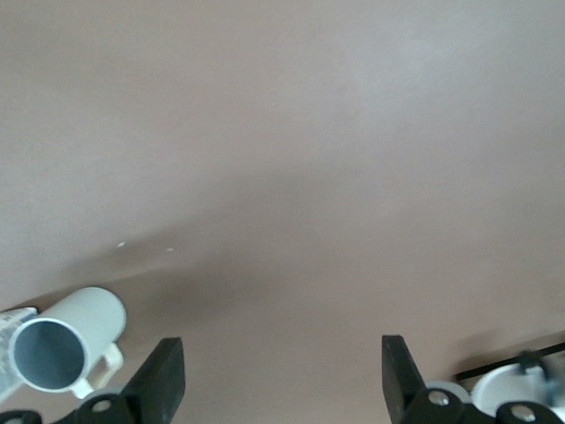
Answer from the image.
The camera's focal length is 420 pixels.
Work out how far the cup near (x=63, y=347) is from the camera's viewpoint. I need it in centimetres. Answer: Roughly 49.5 cm.
